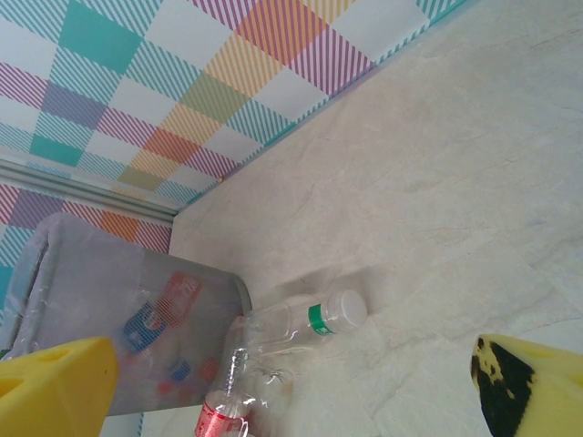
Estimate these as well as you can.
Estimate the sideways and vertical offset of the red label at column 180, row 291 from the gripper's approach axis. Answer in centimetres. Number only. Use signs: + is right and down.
[-14.9, +23.3]
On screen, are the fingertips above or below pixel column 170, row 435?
above
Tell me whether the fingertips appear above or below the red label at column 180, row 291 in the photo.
below
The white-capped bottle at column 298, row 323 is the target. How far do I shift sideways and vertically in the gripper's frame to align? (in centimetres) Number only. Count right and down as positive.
[+1.0, +20.4]
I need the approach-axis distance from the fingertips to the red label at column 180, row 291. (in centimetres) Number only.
32.8
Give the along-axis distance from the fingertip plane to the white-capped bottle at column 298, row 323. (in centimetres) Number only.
23.5
